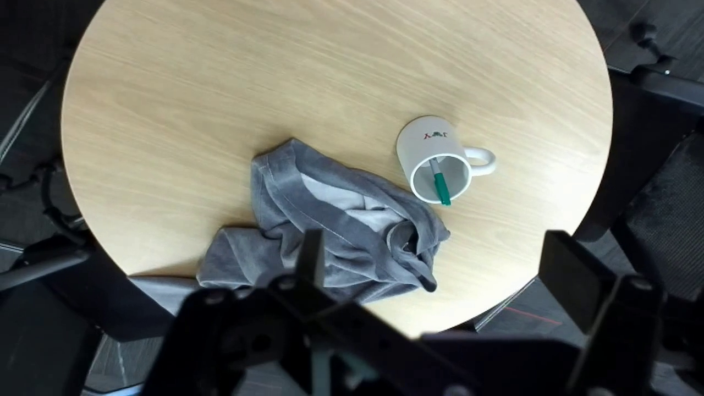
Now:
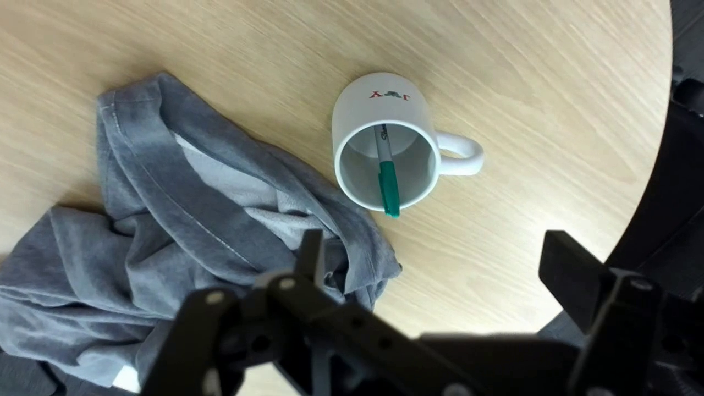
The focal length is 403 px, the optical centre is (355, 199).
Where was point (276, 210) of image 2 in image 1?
[364, 208]
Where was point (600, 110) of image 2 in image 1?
[568, 114]
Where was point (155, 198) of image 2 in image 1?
[294, 214]
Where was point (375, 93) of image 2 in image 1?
[426, 135]
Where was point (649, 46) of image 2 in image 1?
[593, 72]
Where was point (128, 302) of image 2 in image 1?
hidden
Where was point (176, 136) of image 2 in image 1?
[301, 174]
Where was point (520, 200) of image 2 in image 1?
[524, 177]
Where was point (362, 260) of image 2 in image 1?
[424, 232]
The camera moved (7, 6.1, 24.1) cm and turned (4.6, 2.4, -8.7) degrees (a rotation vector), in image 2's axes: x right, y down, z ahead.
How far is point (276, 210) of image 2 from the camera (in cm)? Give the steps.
Same point in image 1: (364, 208)
Lens distortion: small
Corrected for the turn = (364, 208) rotated by (-4.6, -2.4, 8.7) degrees = (343, 240)
Parallax in x = 343 - 276 = 67 px
Pixels from centre = 343 - 355 = -12 px
Depth = (focal length * move right - pixels from centre * move ahead) / parallax = (403 * 7 - (-12) * 24.1) / 67 = (2821 - (-289.2)) / 67 = 3110.2 / 67 = 46.4 cm
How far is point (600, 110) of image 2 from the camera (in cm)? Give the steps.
Same point in image 1: (568, 114)
Lens distortion: small
Corrected for the turn = (568, 114) rotated by (-4.6, -2.4, 8.7) degrees = (552, 179)
Parallax in y = 179 - 110 = 69 px
Pixels from centre = 179 - 199 = -20 px
Depth = (focal length * move down - pixels from centre * move ahead) / parallax = (403 * 6.1 - (-20) * 24.1) / 69 = (2458.3 - (-482)) / 69 = 2940.3 / 69 = 42.6 cm
